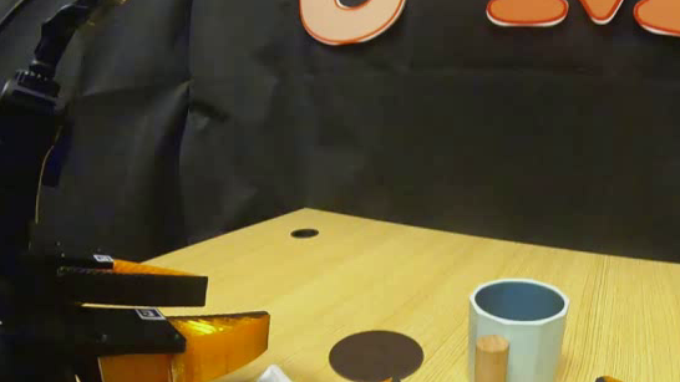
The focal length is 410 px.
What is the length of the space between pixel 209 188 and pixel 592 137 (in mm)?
906

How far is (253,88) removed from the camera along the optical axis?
3.065 ft

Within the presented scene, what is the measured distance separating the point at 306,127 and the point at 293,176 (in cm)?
15.5

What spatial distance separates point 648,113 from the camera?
1.517 ft

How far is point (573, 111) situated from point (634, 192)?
18.6cm

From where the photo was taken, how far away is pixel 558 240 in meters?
0.64

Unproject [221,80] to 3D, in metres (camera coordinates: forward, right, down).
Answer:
(0.980, -0.330, -0.315)

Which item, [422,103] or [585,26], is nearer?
[585,26]

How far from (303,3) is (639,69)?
2.289 ft

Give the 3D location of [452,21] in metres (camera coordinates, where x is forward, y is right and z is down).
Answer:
(0.624, 0.169, -0.337)

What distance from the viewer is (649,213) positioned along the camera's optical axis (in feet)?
1.67

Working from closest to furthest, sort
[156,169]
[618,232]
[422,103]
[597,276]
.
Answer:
[597,276] < [618,232] < [422,103] < [156,169]

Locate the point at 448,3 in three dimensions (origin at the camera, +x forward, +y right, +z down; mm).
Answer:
(615, 158, -375)

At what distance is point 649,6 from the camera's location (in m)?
0.40

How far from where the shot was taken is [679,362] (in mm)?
224

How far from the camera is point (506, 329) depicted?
222mm

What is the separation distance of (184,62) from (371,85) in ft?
1.79

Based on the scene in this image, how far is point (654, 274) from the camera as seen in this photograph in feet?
1.33

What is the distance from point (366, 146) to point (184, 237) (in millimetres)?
571

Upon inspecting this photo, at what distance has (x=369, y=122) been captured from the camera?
2.673 ft

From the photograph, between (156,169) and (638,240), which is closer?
(638,240)

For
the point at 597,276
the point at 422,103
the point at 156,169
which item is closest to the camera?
the point at 597,276

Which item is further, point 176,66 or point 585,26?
point 176,66
